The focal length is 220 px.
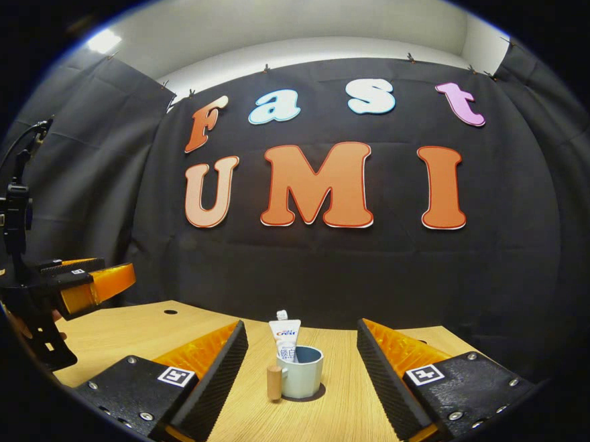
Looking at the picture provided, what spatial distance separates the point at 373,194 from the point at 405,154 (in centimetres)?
18.6

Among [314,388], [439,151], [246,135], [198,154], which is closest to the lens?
[314,388]

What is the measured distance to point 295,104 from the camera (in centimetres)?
72.6

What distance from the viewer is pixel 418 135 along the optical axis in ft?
1.834

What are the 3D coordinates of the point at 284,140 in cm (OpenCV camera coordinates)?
(-3.8, -32.3, 71.0)

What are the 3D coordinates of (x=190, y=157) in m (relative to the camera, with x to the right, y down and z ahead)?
(-0.492, -0.348, 0.892)

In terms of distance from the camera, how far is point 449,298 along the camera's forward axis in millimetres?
493

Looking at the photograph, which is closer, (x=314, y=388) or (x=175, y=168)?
(x=314, y=388)

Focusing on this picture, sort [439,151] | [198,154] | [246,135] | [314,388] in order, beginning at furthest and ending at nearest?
1. [198,154]
2. [246,135]
3. [439,151]
4. [314,388]

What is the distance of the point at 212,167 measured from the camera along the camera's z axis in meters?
0.821

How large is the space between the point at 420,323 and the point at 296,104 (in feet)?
3.221

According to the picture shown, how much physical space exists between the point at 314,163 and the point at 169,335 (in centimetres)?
70.1

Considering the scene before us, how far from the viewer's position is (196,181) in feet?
2.777

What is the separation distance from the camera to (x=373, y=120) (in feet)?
2.018

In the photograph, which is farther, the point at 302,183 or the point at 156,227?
the point at 156,227

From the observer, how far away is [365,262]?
1.928ft

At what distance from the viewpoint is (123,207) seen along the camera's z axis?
0.796 m

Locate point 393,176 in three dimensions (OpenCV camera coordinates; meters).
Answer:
(0.290, -0.152, 0.575)

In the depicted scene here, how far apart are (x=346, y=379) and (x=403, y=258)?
40.4cm

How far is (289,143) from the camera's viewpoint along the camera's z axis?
0.701 m

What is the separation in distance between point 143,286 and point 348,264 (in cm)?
91.6

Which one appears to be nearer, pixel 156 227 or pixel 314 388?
pixel 314 388

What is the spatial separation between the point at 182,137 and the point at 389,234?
3.566ft
